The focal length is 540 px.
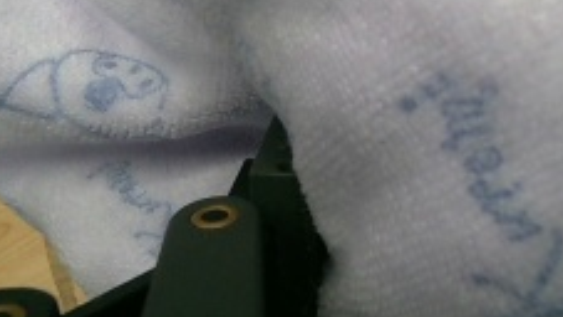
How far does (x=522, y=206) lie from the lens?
0.199 ft

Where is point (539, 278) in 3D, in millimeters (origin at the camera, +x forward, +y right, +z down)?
(62, 31, 15)

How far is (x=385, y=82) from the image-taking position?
0.062 metres

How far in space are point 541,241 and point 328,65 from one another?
0.034 meters

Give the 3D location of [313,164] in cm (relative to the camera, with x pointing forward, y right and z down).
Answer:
(7.3, 0.5, 0.1)

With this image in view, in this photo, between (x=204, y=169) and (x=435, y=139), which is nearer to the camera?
(x=435, y=139)

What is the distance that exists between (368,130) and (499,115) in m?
0.016

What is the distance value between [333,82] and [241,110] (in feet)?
0.111

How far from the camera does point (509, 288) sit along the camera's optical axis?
6.4 centimetres

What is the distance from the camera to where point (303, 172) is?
0.075m

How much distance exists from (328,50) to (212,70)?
3.3 cm

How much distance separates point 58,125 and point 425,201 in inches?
2.52

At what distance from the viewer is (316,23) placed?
0.066 meters

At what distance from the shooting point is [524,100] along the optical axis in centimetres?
5.7

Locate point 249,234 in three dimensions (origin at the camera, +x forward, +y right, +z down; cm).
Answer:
(7.3, -0.4, 1.0)

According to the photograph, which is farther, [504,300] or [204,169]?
[204,169]

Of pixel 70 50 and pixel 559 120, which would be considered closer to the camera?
pixel 559 120

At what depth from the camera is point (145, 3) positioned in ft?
0.303

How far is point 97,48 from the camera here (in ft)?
0.317

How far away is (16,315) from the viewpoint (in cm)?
6.8

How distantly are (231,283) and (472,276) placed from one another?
29 millimetres
